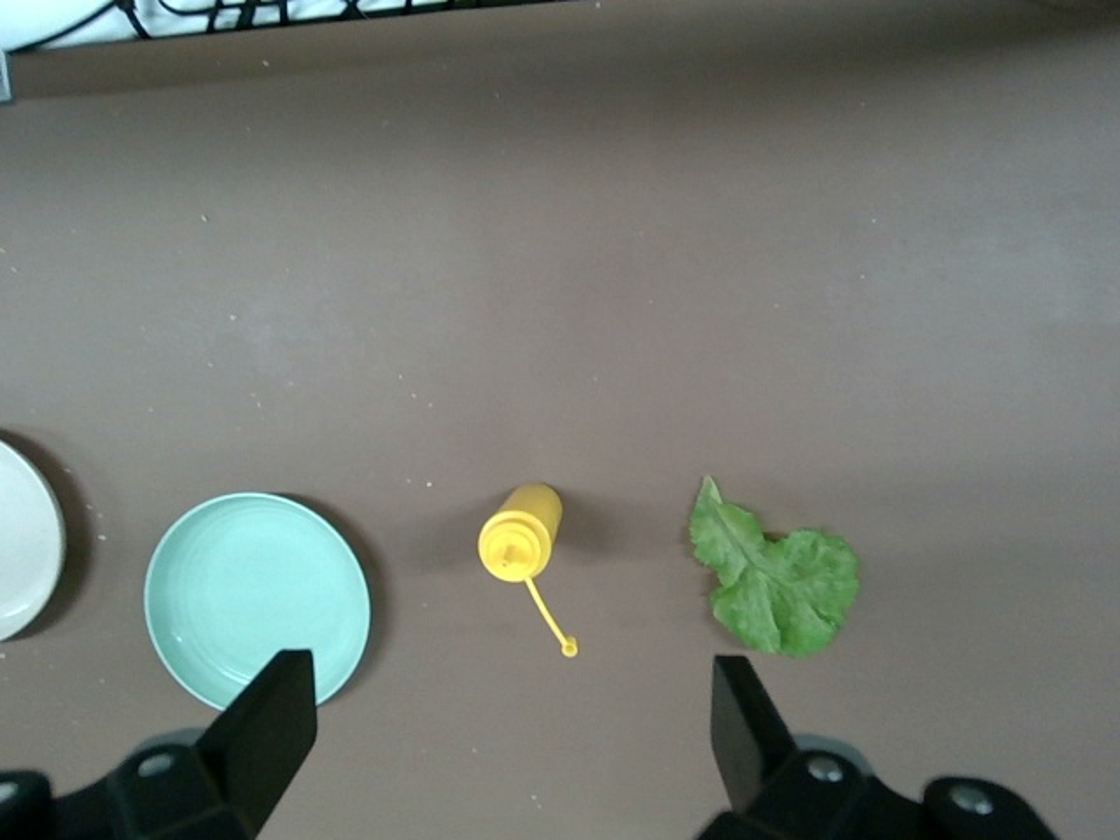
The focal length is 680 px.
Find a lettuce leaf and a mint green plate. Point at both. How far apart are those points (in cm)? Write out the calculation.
Lettuce leaf: pixel (783, 595), depth ~ 56.7 cm
Mint green plate: pixel (254, 578), depth ~ 59.4 cm
Gap across the image ~ 45.7 cm
Depth gap = 59.4 - 56.7 = 2.7 cm
Straight-line distance = sqrt(gap across the image**2 + depth gap**2) = sqrt(45.7**2 + 2.7**2) = 45.8 cm
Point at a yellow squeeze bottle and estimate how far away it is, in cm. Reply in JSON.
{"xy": [518, 534], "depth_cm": 43.5}
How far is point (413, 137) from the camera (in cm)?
56.4
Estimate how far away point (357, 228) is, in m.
0.572
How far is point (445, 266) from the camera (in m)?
0.570
